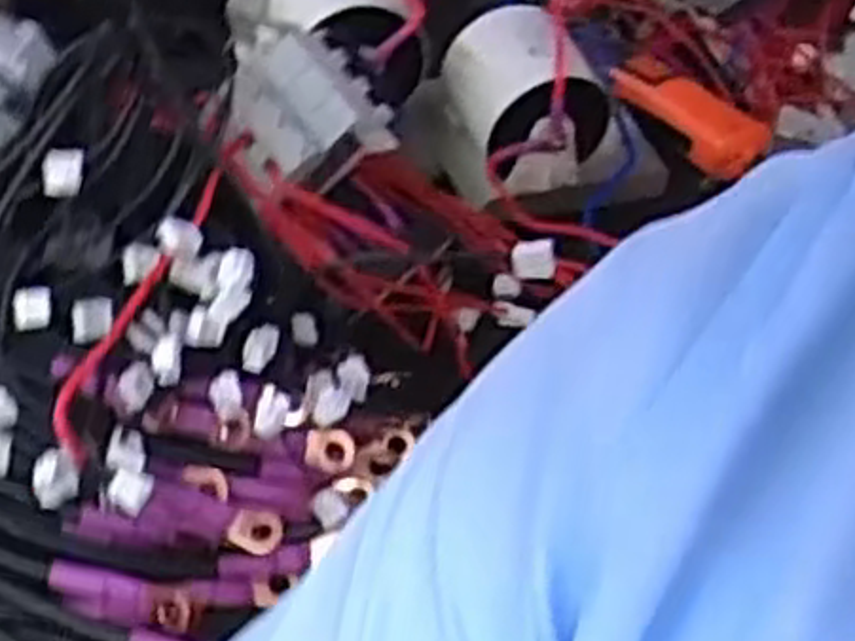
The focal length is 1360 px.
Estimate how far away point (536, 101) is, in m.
0.743
